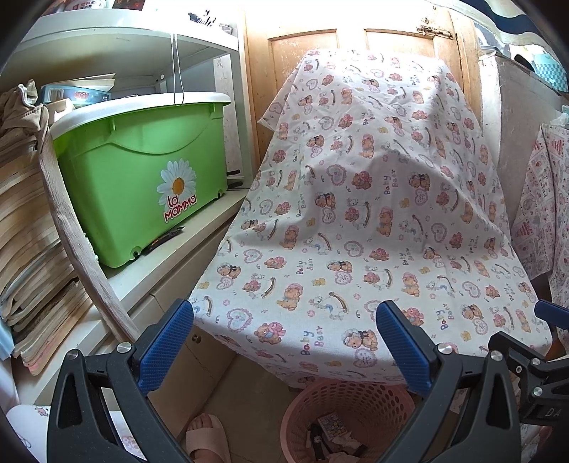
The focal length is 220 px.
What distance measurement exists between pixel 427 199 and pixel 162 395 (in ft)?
2.018

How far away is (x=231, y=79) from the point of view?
1.721ft

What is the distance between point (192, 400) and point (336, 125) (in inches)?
27.82

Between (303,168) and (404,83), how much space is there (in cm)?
31.7

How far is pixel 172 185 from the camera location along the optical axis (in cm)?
37.9

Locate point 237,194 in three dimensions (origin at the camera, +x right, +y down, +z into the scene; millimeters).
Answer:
(-123, -116, 573)

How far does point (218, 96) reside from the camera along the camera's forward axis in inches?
16.31

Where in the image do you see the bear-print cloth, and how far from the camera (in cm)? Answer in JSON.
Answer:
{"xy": [356, 214], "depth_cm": 34.7}

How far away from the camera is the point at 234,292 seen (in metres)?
0.283

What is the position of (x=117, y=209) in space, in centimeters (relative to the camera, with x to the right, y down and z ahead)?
(-26.5, -4.5, 27.3)

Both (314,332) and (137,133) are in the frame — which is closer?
(314,332)

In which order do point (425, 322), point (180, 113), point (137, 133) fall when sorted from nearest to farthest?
point (425, 322), point (137, 133), point (180, 113)

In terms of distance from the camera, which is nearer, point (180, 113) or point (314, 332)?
point (314, 332)

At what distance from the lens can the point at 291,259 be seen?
1.114ft

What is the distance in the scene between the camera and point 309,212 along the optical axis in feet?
1.187

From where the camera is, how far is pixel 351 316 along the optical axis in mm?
233

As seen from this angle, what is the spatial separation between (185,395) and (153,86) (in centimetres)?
91.7

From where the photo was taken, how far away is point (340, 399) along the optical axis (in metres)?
0.389
